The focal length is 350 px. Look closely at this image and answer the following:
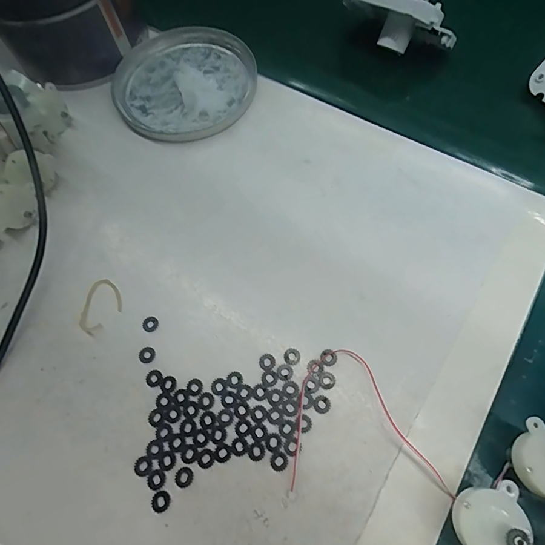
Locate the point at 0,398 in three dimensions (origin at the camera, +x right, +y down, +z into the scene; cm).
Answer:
(-17.5, 8.1, 22.7)

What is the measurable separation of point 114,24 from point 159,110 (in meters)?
0.095

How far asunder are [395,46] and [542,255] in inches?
8.80

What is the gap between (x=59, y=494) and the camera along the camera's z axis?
20.5 cm

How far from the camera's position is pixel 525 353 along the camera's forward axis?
0.225 m

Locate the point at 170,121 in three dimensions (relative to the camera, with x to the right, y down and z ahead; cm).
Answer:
(-9.1, -13.4, 31.4)

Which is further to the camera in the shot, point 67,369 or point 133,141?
point 133,141

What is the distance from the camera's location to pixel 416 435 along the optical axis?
210 mm

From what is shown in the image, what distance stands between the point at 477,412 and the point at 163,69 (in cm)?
38.4

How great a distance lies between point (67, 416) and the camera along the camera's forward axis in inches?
8.79

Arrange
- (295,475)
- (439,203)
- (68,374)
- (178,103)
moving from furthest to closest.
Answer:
(178,103) > (439,203) > (68,374) > (295,475)

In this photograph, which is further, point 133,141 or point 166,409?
point 133,141

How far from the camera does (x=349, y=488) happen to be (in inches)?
7.92

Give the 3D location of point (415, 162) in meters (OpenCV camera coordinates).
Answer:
(0.117, -0.090, 0.290)

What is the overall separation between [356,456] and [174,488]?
0.354 feet

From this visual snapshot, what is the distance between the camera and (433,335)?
23.5 centimetres

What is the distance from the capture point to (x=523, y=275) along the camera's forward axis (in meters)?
0.244

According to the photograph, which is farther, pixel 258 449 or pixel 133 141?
pixel 133 141

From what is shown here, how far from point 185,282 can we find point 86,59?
221mm

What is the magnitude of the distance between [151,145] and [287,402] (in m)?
0.227

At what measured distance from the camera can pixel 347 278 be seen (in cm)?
25.7

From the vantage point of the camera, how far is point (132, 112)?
12.42 inches

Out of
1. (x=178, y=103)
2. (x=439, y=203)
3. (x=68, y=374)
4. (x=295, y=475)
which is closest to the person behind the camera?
(x=295, y=475)
